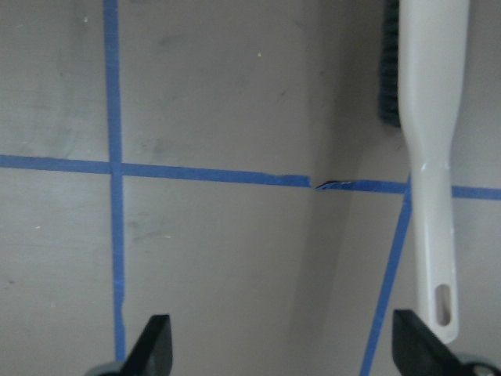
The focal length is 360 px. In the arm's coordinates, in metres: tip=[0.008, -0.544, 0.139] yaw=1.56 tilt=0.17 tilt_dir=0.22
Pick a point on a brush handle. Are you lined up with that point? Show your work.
Brush handle: at (432, 25)
Going straight down, the gripper lands at: (260, 212)
Gap right in the picture ≈ 0.100 m
Gap up in the picture ≈ 0.131 m
Picture right, in the arm's axes = (cos(yaw), sin(yaw)) = (cos(1.56), sin(1.56)) = (0.011, 1.000)
Picture up, in the arm's axes = (-sin(yaw), cos(yaw)) = (-1.000, 0.011)
Move = gap right * picture right + gap up * picture up = 0.100 * (0.011, 1.000) + 0.131 * (-1.000, 0.011) = (-0.130, 0.101) m
New position = tip + move = (0.008, -0.544) + (-0.130, 0.101) = (-0.122, -0.443) m
Distance to move = sqrt((-0.130)^2 + 0.101^2) = 0.165 m
Lined up (within 0.02 m)? 0.165 >= 0.02, so no
